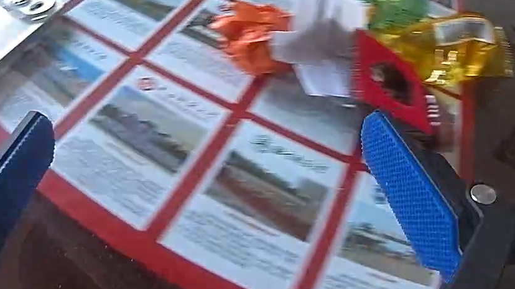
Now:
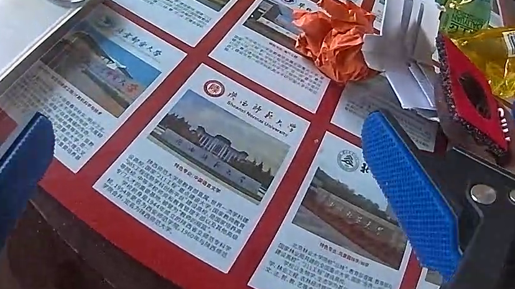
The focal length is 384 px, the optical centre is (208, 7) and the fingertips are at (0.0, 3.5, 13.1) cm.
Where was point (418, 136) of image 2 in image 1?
[339, 123]
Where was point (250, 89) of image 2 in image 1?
[178, 84]
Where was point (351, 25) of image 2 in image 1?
[264, 25]
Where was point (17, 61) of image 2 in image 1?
out of view
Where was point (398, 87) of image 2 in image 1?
[311, 77]
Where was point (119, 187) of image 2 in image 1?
[60, 159]
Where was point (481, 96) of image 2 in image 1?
[402, 83]
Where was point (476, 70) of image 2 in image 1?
[399, 60]
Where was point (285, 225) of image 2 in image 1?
[196, 194]
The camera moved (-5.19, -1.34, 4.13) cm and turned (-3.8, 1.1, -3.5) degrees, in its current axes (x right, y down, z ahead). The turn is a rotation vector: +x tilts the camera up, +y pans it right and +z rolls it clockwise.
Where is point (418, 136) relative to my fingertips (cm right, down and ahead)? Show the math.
Same point in image 1: (339, 123)
Lens distortion: too large to triangulate
Depth by eye ~ 20.3 cm
Right of the camera ~ 13.1 cm
Down from the camera ~ 8.0 cm
From the fingertips = (right, down, depth) - fingertips = (13.1, 8.0, 20.3) - (0.0, 3.5, 13.1) = (13.1, 4.5, 7.2) cm
Between the fingers? no
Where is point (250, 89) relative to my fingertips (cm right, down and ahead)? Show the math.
Same point in image 1: (178, 84)
Lens distortion: small
Without the rotation = (178, 84) rotated by (3.8, -1.1, 3.5) degrees = (167, 56)
Disparity in x = 167 - 250 = -83 px
Pixels from centre = 167 - 208 = -41 px
Depth = (focal length * move right - pixels from centre * move ahead) / disparity = (384 * (-5.19) - (-41) * 4.13) / (-83) = (-1992.96 - (-169.33)) / (-83) = -1823.63 / (-83) = 22.0 cm
Right of the camera = (x - centre x) * depth / focal length = (250 - 208) * 22.0 / 384 = 2.4 cm
Down from the camera = (y - centre y) * depth / focal length = (89 - 7) * 22.0 / 384 = 4.7 cm
From the fingertips = (right, down, depth) - fingertips = (2.4, 4.7, 22.0) - (0.0, 3.5, 13.1) = (2.4, 1.2, 8.9) cm
Between the fingers? no
